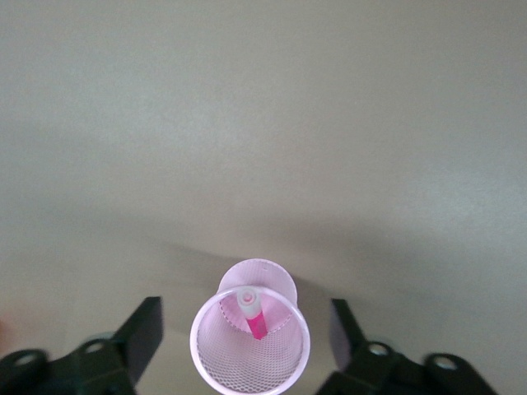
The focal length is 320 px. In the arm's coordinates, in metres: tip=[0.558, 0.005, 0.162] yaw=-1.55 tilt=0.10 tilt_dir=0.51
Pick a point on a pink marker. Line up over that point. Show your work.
Pink marker: at (249, 304)
Spot straight below the gripper: (255, 289)
Offset right in the picture ≈ -0.002 m
Offset up in the picture ≈ -0.007 m
Picture right, in the arm's axes = (cos(yaw), sin(yaw)) = (cos(-1.55), sin(-1.55)) = (0.021, -1.000)
Picture up, in the arm's axes = (-sin(yaw), cos(yaw)) = (1.000, 0.021)
Move = offset right * picture right + offset up * picture up = -0.002 * (0.021, -1.000) + (-0.007) * (1.000, 0.021) = (-0.007, 0.002) m
Goal = tip + move = (0.558, 0.005) + (-0.007, 0.002) = (0.551, 0.007) m
Length of the move = sqrt((-0.007)^2 + 0.002^2) = 0.007 m
Lined up before the move (within 0.02 m)? 0.007 < 0.02, so yes
